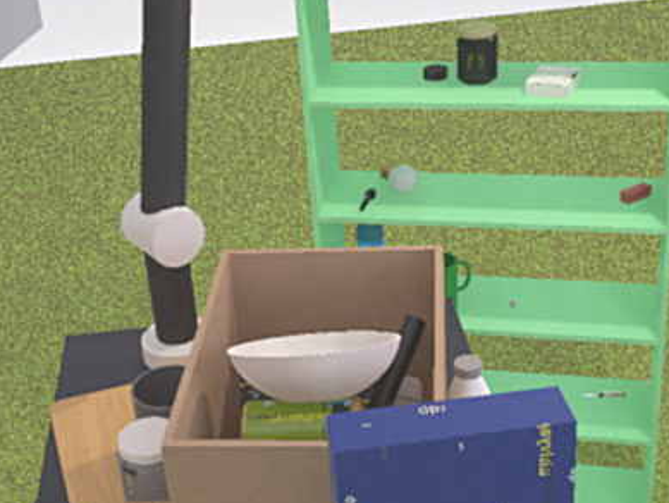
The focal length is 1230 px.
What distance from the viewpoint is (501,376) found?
2.776 meters

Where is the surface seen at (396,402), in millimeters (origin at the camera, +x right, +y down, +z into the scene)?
(70, 171, 1406)

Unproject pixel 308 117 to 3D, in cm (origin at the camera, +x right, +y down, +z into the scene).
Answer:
(-5.0, -25.4, 235.1)

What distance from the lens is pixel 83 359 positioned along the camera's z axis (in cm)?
168.0

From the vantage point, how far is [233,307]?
147.6 cm

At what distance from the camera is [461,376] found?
1.350m

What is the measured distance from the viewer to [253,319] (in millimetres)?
1497

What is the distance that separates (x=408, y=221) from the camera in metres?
2.414

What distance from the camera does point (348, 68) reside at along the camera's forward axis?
2482 millimetres

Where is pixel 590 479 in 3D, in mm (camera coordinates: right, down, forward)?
(578, 516, 2822)

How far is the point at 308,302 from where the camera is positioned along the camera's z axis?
1.479 m

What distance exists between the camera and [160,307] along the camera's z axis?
1.604 m
